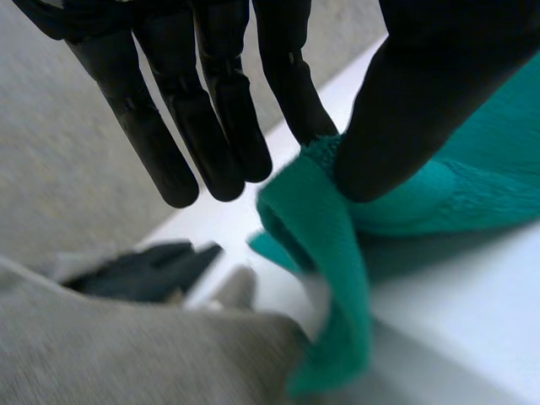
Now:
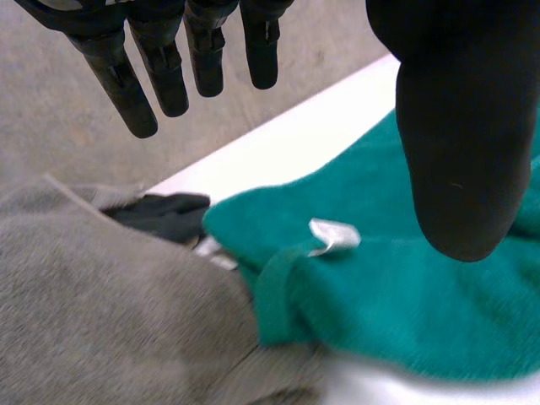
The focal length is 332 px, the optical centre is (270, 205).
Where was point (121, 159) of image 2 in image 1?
[98, 223]
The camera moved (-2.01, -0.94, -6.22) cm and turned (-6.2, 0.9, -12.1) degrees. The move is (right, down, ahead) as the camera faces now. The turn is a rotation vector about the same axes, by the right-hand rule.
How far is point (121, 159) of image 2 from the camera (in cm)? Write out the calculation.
Match in image 1: (98, 223)
Lens distortion: small
Without the rotation = (98, 223) rotated by (6.2, -0.9, 12.1) degrees = (94, 150)
Parallax in x = 94 - 121 = -27 px
Pixels from centre = 94 - 270 = -176 px
Depth = (focal length × move right - pixels from centre × move ahead) / parallax = (332 × (-2.01) - (-176) × (-6.22)) / (-27) = (-667.32 - 1094.72) / (-27) = -1762.04 / (-27) = 65.3 cm
